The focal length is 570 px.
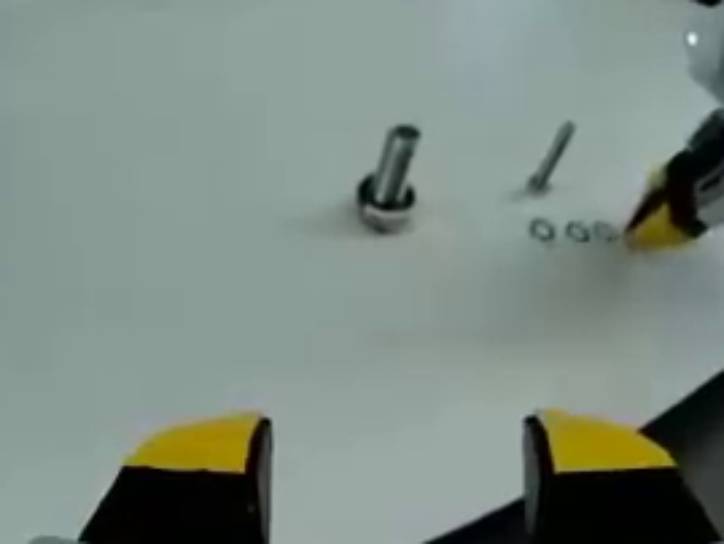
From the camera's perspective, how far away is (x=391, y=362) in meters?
0.298

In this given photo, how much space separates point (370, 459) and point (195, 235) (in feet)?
0.518

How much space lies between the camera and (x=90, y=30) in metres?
0.412

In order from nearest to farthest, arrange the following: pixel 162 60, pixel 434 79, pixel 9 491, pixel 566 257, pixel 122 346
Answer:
pixel 9 491 → pixel 122 346 → pixel 566 257 → pixel 162 60 → pixel 434 79

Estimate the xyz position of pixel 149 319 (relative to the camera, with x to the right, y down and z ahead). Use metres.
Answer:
(-0.111, 0.027, 0.285)

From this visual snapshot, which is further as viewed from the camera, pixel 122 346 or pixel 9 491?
pixel 122 346

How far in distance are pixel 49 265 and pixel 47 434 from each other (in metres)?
0.099

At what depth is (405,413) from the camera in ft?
0.925

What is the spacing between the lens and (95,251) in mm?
300

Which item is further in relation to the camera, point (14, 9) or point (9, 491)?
point (14, 9)

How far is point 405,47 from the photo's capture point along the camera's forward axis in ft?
1.560

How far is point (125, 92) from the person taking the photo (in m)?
0.376

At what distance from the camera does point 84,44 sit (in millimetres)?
399

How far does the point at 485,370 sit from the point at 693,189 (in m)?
0.177

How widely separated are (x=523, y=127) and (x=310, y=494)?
12.91 inches

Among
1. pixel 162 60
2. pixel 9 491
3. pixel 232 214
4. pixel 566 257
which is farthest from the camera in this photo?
pixel 162 60

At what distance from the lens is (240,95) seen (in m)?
0.397

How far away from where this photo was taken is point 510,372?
0.305 meters

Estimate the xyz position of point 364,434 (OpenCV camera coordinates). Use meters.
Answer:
(0.001, 0.080, 0.272)

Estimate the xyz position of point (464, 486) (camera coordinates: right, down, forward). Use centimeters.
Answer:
(4.8, 10.6, 26.3)

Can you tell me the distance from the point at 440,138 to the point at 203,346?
0.763 ft

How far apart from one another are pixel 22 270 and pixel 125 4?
0.948 ft
